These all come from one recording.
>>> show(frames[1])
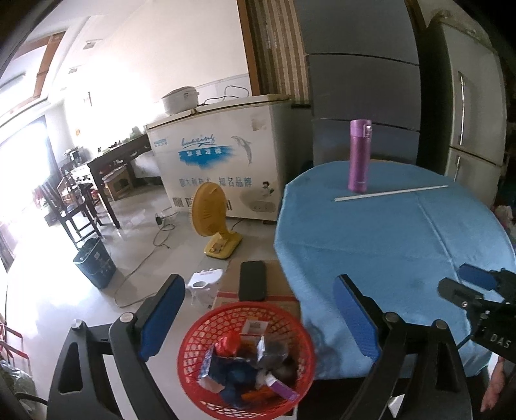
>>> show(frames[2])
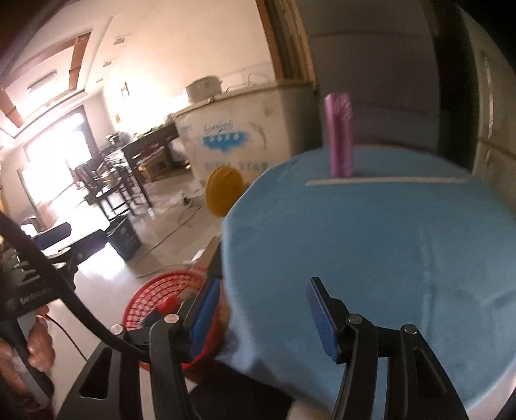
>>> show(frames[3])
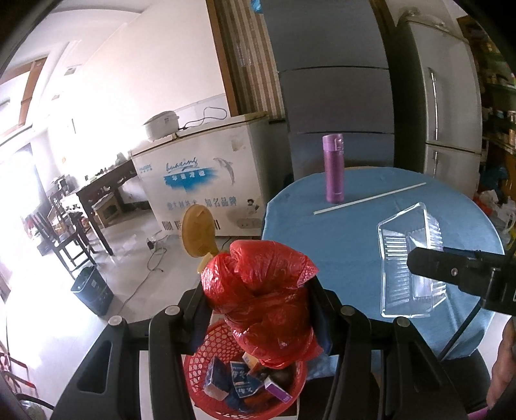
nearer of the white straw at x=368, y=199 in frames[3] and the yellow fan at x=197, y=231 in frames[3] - The white straw
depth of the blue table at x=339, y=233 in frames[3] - 0.472 m
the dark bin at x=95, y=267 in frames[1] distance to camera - 0.988 m
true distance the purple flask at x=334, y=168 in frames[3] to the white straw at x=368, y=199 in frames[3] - 0.167 m
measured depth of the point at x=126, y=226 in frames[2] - 1.298 m
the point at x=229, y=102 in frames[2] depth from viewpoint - 1.003 m
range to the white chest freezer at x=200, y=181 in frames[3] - 1.270 m
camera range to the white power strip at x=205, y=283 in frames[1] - 0.802 m
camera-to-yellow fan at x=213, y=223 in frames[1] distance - 1.161 m
